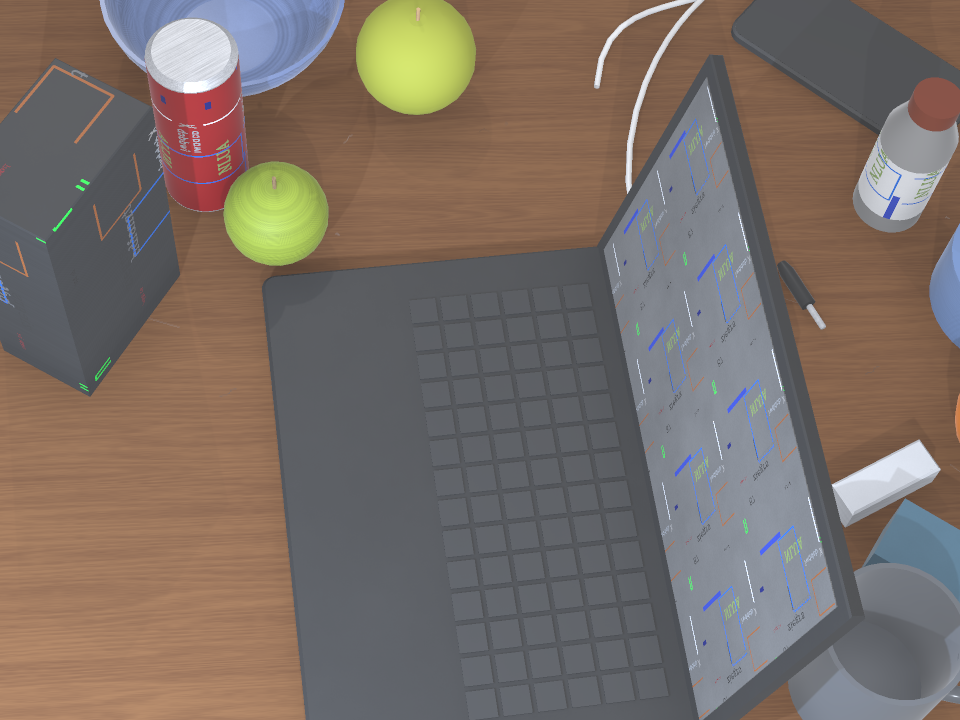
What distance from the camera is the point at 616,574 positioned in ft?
3.343

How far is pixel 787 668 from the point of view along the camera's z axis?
2.865 feet

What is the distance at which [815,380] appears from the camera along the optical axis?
109.9 cm

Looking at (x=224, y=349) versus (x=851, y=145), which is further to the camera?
(x=851, y=145)

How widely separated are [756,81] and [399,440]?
36.3 cm

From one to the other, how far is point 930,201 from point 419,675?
464mm

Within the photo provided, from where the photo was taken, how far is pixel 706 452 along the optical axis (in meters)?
0.962

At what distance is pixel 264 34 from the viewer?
1.188 meters

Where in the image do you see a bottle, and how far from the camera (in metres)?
(909, 157), 1.081 metres

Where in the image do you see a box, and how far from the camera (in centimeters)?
(80, 226), 93.5 centimeters

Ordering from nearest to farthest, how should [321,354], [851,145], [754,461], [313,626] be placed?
[754,461], [313,626], [321,354], [851,145]

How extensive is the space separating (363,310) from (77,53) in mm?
273

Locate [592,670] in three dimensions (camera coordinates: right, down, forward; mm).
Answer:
(62, 172, 991)

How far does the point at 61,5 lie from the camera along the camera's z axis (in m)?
1.193

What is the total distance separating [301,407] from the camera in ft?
3.460

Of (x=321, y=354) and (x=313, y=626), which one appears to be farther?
(x=321, y=354)

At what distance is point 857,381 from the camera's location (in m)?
1.100

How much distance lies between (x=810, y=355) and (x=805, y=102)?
19.1 cm

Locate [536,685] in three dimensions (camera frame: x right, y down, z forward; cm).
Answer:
(3.1, 17.9, 98.5)
